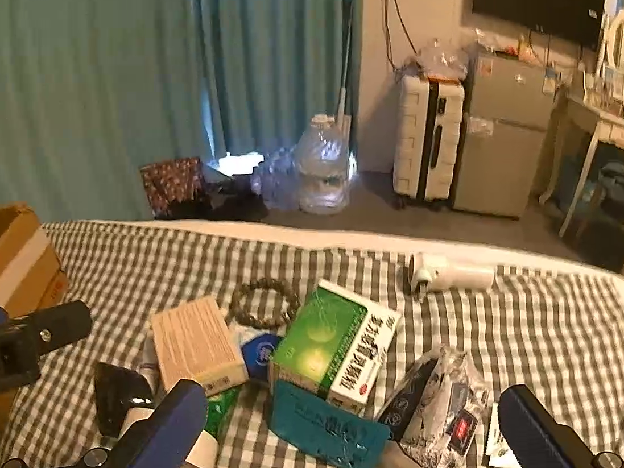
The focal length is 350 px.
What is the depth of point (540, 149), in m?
1.437
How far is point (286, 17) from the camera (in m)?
1.517
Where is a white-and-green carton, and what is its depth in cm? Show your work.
Position in the image: (333, 348)
Opposite edges: (287, 329), (379, 369)
Span in the image = sqrt((379 - 287)^2 + (369 - 329)^2) = 100 px
Physical span ≈ 7.7 cm
Distance from the camera = focal length * physical span / span in the image = 350 * 7.7 / 100 = 26.9 cm
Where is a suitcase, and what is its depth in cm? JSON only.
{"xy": [428, 107], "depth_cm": 137.7}
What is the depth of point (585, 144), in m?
1.407
